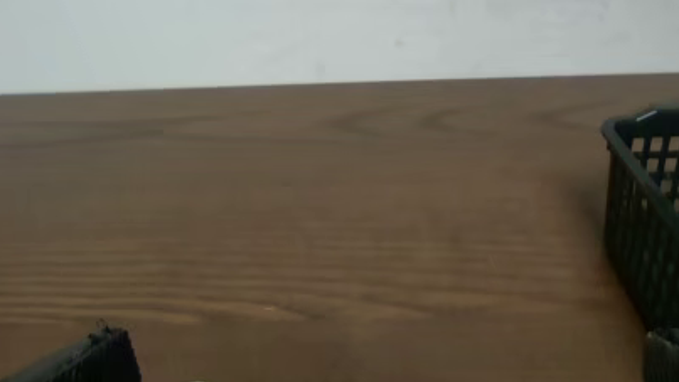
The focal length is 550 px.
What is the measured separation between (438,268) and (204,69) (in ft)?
1.28

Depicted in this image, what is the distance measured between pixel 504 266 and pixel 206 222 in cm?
21.7

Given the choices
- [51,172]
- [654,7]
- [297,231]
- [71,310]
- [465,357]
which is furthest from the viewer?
[654,7]

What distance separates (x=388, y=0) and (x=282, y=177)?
23.6cm

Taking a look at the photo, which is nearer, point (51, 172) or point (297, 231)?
point (297, 231)

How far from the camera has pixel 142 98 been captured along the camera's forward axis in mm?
617

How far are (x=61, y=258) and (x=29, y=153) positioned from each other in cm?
18.3

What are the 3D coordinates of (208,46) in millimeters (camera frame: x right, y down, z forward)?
(-143, -159, 606)

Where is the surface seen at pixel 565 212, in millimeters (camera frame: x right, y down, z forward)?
(167, 16, 393)

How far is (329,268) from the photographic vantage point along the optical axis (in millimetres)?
364

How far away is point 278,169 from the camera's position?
47.3cm

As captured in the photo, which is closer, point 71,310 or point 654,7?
point 71,310

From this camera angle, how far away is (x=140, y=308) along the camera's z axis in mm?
347

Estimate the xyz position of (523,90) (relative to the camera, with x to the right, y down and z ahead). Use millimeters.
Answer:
(198, -109, 572)

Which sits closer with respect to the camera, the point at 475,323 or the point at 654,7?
the point at 475,323

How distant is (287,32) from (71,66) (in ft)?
0.81

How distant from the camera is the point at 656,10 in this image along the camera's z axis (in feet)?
1.80

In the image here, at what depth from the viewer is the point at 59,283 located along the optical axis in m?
0.37

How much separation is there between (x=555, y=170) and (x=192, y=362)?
0.31 m

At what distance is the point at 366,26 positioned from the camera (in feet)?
1.91

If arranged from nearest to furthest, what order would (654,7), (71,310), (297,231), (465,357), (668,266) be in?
(668,266) < (465,357) < (71,310) < (297,231) < (654,7)

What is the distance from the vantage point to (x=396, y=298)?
0.34m

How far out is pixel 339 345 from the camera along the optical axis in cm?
31.0
